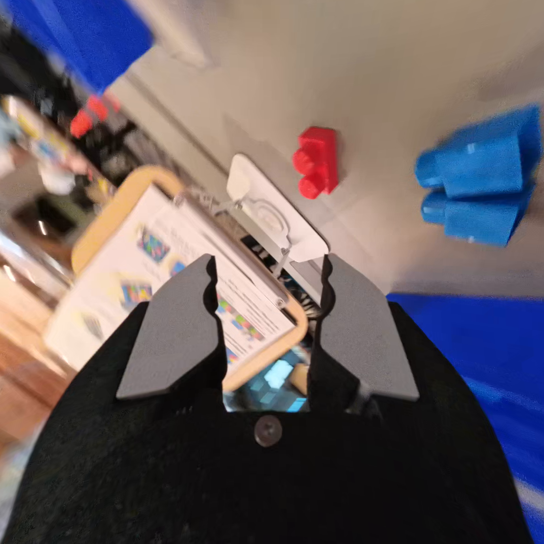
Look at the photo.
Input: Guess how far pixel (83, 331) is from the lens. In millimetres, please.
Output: Roughly 403 millimetres
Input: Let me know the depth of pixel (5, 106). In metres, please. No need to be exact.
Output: Roughly 1.94 metres
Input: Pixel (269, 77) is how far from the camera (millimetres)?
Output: Roughly 221 millimetres
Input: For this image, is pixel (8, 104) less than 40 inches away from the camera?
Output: No
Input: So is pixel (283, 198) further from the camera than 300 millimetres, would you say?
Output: Yes
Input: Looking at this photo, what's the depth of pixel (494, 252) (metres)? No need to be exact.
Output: Roughly 0.20 metres
